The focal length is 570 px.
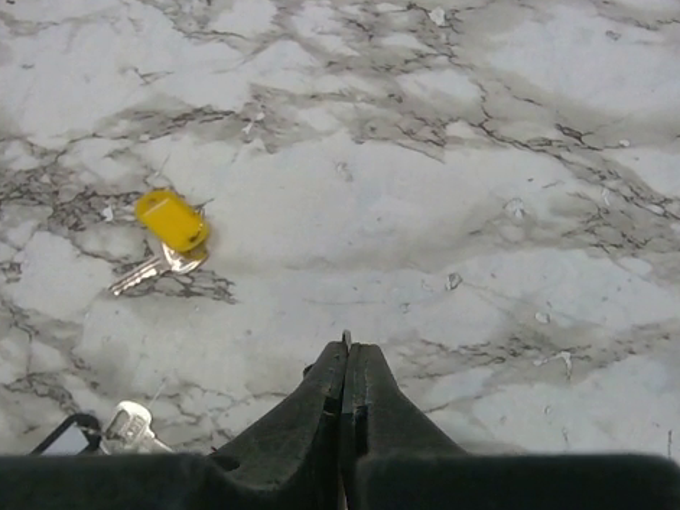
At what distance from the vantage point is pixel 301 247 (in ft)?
0.905

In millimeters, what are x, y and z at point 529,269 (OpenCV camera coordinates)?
(84, 6, 247)

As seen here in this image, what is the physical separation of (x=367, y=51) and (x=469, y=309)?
154mm

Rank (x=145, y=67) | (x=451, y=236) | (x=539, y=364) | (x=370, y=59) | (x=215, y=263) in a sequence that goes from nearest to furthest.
(x=539, y=364), (x=451, y=236), (x=215, y=263), (x=370, y=59), (x=145, y=67)

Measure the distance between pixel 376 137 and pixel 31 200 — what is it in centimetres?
19.3

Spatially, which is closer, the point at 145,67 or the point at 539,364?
the point at 539,364

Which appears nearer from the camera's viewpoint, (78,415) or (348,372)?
(348,372)

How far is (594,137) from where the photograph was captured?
0.264 meters

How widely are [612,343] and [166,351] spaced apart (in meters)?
0.200

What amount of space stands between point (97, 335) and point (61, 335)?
2.0cm

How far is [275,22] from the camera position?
13.10 inches

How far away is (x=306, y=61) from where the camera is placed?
12.50 inches

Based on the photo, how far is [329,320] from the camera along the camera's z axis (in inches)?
10.20

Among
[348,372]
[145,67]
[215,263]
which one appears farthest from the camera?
[145,67]

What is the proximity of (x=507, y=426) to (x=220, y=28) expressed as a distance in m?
0.270

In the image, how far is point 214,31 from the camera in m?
0.340

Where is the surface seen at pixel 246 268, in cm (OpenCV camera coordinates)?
(-4.5, 0.7, 27.8)

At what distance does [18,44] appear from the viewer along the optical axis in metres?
0.372

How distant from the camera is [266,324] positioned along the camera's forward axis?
265 millimetres

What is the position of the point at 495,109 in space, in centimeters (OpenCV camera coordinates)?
(7.7, -7.2, 28.1)

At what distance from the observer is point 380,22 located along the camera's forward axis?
0.316 metres

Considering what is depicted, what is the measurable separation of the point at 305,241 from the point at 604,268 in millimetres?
137
